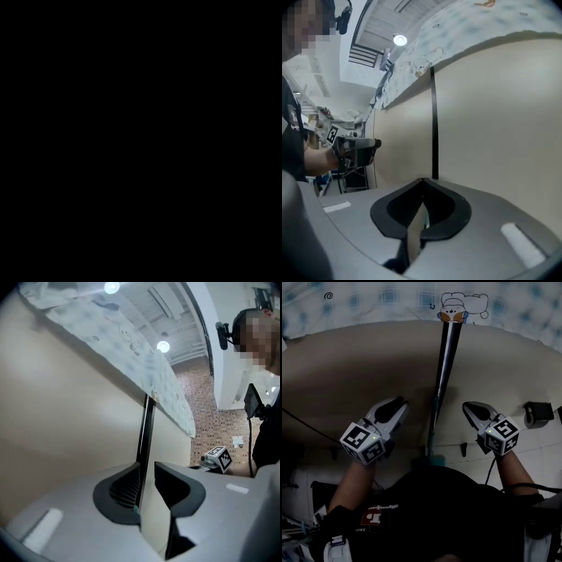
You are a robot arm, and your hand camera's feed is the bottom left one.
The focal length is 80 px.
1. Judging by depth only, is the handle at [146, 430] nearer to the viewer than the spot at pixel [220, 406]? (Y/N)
Y
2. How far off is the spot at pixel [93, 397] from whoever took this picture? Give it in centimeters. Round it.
17 cm
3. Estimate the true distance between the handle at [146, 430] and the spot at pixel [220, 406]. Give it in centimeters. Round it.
269 cm
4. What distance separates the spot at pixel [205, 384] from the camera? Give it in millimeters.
2290 mm
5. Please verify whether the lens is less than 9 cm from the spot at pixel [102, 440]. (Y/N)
N
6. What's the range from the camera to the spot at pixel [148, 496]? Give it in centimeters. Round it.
24 cm
